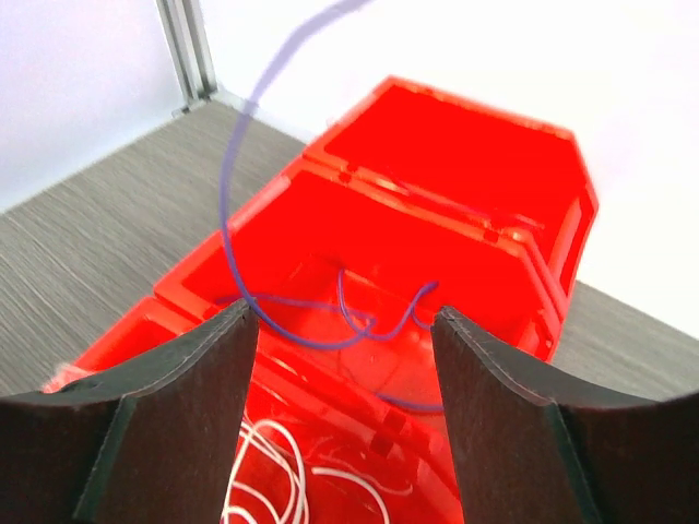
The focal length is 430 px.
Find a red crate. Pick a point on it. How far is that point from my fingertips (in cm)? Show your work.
Where the fingertips would meet: at (343, 313), depth ≈ 14.9 cm
Red crate: at (460, 157), depth ≈ 33.3 cm
Ahead = object depth − fingertip depth = 33.3 − 14.9 = 18.4 cm
Right of the fingertips ≈ 8.8 cm
Down from the fingertips ≈ -9.9 cm
Distance = √(ahead² + right² + down²) = √(18.4² + 8.8² + (-9.9)²) = 22.7 cm
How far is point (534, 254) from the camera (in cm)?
22.2
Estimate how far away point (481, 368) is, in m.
0.095
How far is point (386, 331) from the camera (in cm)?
26.7
